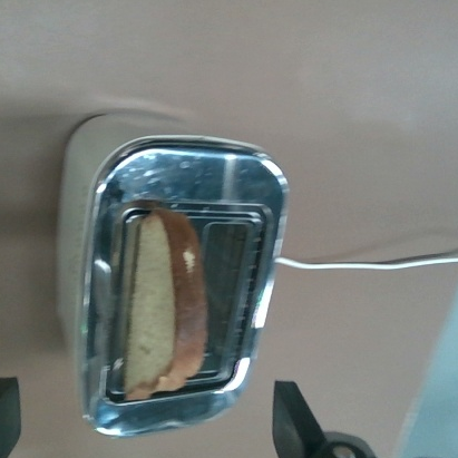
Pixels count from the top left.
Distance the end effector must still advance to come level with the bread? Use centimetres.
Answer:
8.4 centimetres.
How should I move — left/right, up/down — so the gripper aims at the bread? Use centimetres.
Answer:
Right: 0.5 centimetres; up: 1.2 centimetres.
